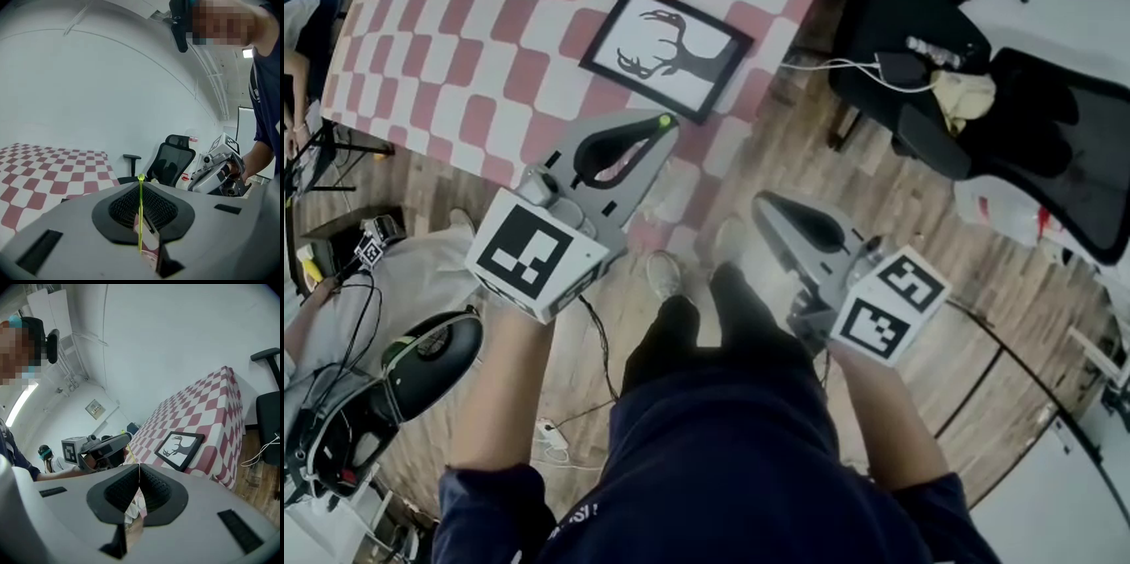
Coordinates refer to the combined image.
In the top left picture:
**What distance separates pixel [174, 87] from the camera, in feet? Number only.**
4.0

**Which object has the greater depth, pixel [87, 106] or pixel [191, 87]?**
pixel [191, 87]

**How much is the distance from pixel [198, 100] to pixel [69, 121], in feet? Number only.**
8.3

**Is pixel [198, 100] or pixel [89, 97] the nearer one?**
pixel [89, 97]

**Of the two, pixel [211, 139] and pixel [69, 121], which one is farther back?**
pixel [211, 139]

